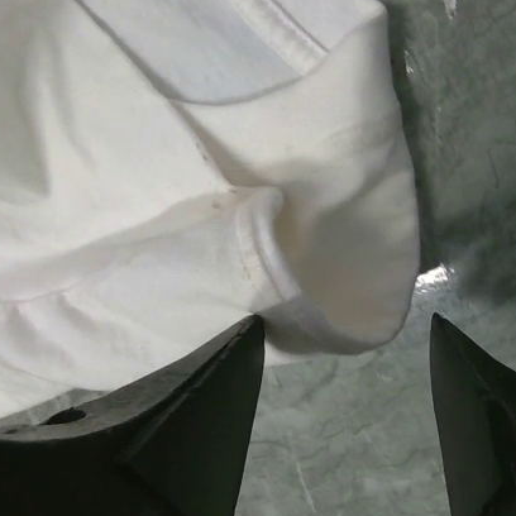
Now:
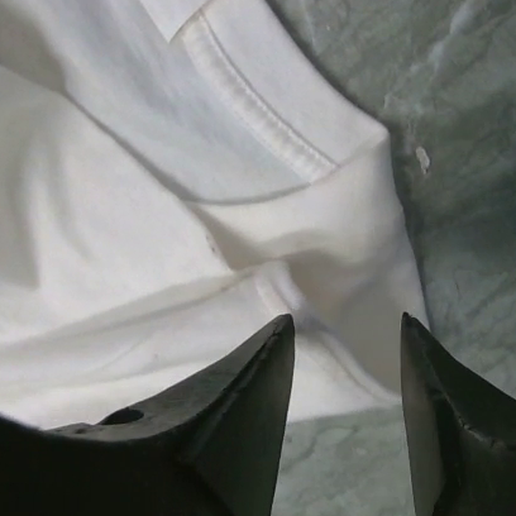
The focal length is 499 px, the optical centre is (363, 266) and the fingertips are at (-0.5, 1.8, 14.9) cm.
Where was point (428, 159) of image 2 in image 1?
out of view
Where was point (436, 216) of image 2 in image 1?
[466, 75]
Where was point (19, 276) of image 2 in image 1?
[30, 178]
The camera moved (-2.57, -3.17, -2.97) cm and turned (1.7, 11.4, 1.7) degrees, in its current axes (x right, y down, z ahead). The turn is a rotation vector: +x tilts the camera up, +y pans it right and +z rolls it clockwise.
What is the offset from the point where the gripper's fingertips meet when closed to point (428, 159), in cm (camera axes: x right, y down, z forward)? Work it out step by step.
Same point in image 1: out of view, so can't triangulate
Depth ≈ 16.3 cm
Right of the camera = (x - centre x) × depth / focal length = (428 - 363) × 16.3 / 499 = 2.1 cm
Down from the camera = (y - centre y) × depth / focal length = (159 - 266) × 16.3 / 499 = -3.5 cm
Offset = (right, down, depth) - fingertips = (2.1, -3.5, 16.3) - (-0.5, 1.8, 14.9) = (2.6, -5.3, 1.4) cm
Between the fingers? no
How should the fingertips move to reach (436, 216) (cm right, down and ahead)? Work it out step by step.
Same point in image 1: (466, 75)
Lens distortion: small
Without the rotation = (466, 75) rotated by (-1.7, -11.4, -1.7) degrees = (359, 94)
Parallax in y = 94 - 216 = -122 px
Pixels from centre = 94 - 266 = -172 px
Depth = (focal length × move down - pixels from centre × move ahead) / parallax = (499 × (-3.17) - (-172) × (-2.97)) / (-122) = (-1581.83 - 510.84) / (-122) = -2092.67 / (-122) = 17.2 cm
Right of the camera = (x - centre x) × depth / focal length = (436 - 363) × 17.2 / 499 = 2.5 cm
Down from the camera = (y - centre y) × depth / focal length = (216 - 266) × 17.2 / 499 = -1.7 cm
Offset = (right, down, depth) - fingertips = (2.5, -1.7, 17.2) - (-0.5, 1.8, 14.9) = (3.0, -3.5, 2.3) cm
Between the fingers? no
